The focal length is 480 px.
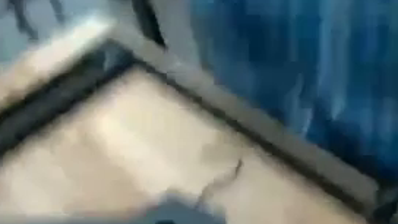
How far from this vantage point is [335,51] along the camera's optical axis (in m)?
0.402

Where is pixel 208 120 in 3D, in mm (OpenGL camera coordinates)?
(14, -13, -630)

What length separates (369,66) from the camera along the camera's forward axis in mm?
382

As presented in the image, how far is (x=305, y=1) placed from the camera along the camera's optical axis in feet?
1.302

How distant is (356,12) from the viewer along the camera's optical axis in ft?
1.192

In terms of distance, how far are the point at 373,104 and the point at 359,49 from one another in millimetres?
53

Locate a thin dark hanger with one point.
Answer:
[194, 214]

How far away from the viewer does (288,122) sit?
20.36 inches

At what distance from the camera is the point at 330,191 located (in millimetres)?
493

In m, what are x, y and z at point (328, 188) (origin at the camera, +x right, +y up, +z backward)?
(0.139, -0.081, -0.493)

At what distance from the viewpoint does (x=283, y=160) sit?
54.0 centimetres

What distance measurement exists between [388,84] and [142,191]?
31.5 cm

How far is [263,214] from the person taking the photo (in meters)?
0.503
